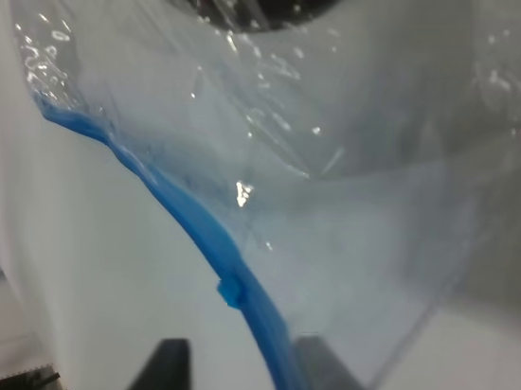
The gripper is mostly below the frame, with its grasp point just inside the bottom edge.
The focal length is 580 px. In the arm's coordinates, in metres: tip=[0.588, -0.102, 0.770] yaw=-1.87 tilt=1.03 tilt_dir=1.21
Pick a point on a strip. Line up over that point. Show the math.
Strip: at (199, 245)
Spot straight below the gripper: (395, 316)
Gap right in the picture ≈ -0.097 m
Gap up in the picture ≈ -0.013 m (as if seen from straight overhead; perspective puts the point's pixel above the landing spot)
Picture right, in the arm's axes = (cos(yaw), sin(yaw)) = (cos(-1.87), sin(-1.87)) = (-0.295, -0.956)
Picture up, in the arm's axes = (-sin(yaw), cos(yaw)) = (0.956, -0.295)
Move = gap right × picture right + gap up × picture up = -0.097 × (-0.295, -0.956) + (-0.013) × (0.956, -0.295) = (0.016, 0.097) m
New position = tip + move = (0.588, -0.102) + (0.016, 0.097) = (0.604, -0.005) m
Length of the move = √(0.016² + 0.097²) = 0.098 m
Already lined up (within 0.02 m)? 0.098 ≥ 0.02, so no
